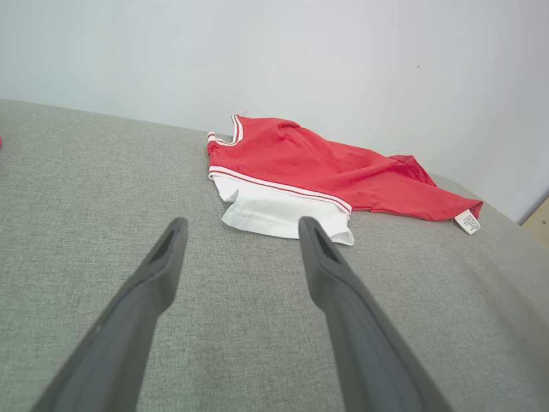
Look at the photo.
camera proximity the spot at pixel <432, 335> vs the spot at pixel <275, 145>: The spot at pixel <432, 335>.
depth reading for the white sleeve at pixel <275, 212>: 255 millimeters.
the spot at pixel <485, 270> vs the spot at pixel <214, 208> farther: The spot at pixel <485, 270>.
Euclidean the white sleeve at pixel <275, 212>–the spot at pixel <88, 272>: 152 millimeters.
